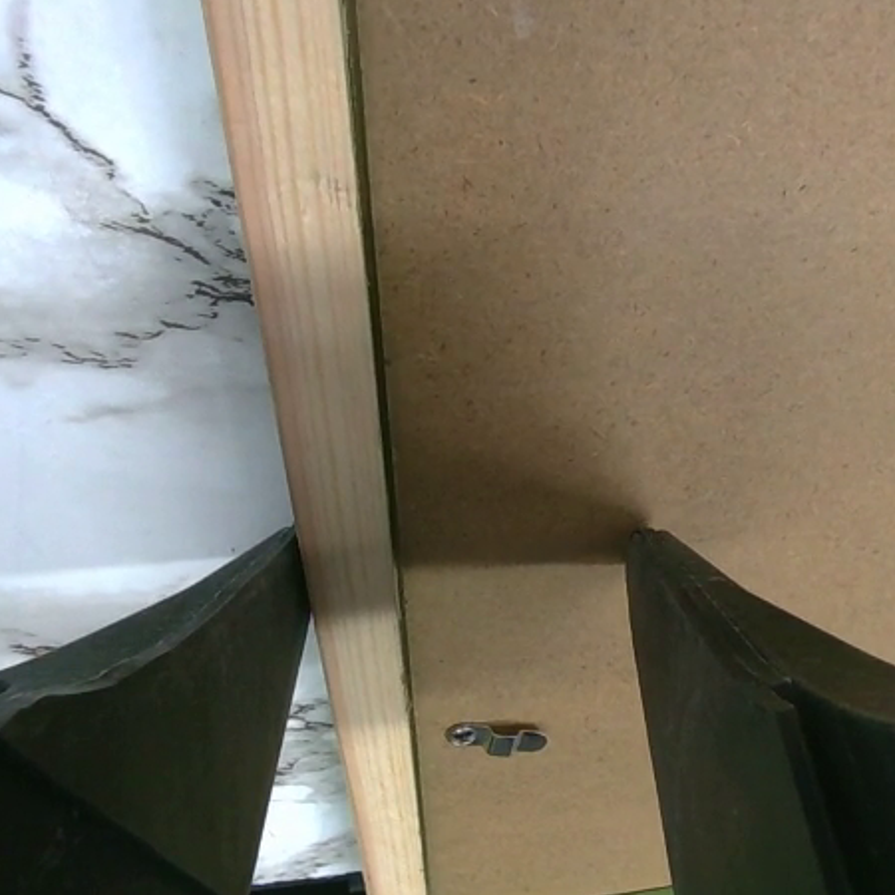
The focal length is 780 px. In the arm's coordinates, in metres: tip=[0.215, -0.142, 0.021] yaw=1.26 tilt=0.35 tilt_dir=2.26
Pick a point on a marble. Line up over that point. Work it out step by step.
Marble: at (74, 446)
Spot straight below the gripper: (475, 540)
Gap right in the image ≈ -0.068 m
Gap up in the image ≈ 0.025 m
Image right, in the arm's axes = (cos(yaw), sin(yaw)) = (cos(1.26), sin(1.26)) = (0.306, 0.952)
Image up, in the arm's axes = (-sin(yaw), cos(yaw)) = (-0.952, 0.306)
Move = gap right × image right + gap up × image up = -0.068 × (0.306, 0.952) + 0.025 × (-0.952, 0.306) = (-0.045, -0.057) m
Target = tip + move = (0.215, -0.142) + (-0.045, -0.057) = (0.170, -0.199) m
Length of the move = √((-0.045)² + (-0.057)²) = 0.073 m
Lined up already (within 0.02 m)? 0.073 ≥ 0.02, so no
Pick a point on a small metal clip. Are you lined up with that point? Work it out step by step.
Small metal clip: at (502, 740)
Spot straight below the gripper: (475, 540)
Gap right in the image ≈ 0.004 m
Gap up in the image ≈ -0.062 m
Image right, in the arm's axes = (cos(yaw), sin(yaw)) = (cos(1.26), sin(1.26)) = (0.306, 0.952)
Image up, in the arm's axes = (-sin(yaw), cos(yaw)) = (-0.952, 0.306)
Move = gap right × image right + gap up × image up = 0.004 × (0.306, 0.952) + (-0.062) × (-0.952, 0.306) = (0.060, -0.015) m
Target = tip + move = (0.215, -0.142) + (0.060, -0.015) = (0.275, -0.157) m
Length of the move = √(0.060² + (-0.015)²) = 0.062 m
Lined up (within 0.02 m)? 0.062 ≥ 0.02, so no
